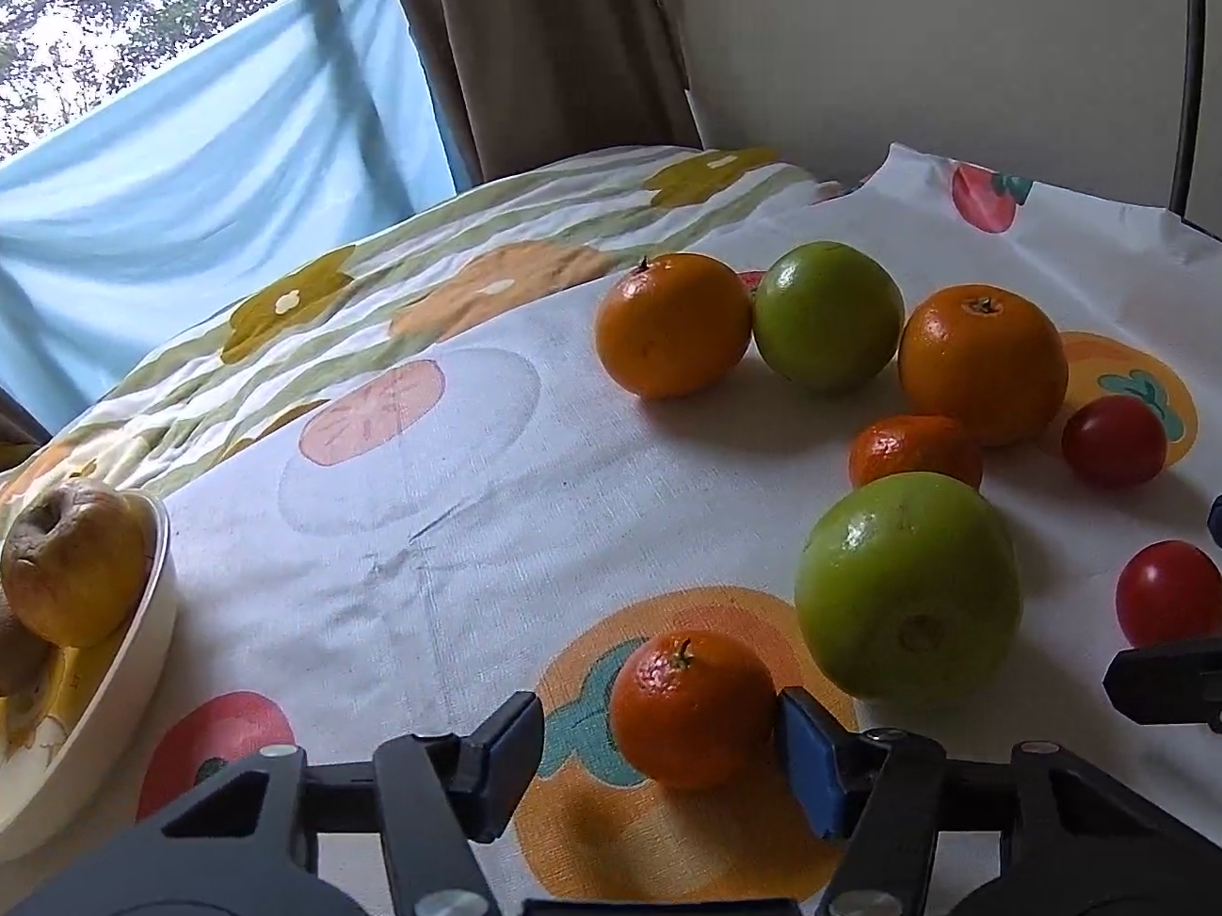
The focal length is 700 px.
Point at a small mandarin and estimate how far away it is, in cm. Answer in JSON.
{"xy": [693, 707], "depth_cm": 14.3}
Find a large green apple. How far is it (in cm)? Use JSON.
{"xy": [908, 587], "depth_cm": 13.7}
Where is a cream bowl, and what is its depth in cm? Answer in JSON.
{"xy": [121, 715], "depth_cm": 18.6}
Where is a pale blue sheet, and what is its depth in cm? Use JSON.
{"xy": [183, 178], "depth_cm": 111.3}
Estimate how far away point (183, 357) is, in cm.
102.0
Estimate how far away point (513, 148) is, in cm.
130.6
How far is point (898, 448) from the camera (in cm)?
18.4
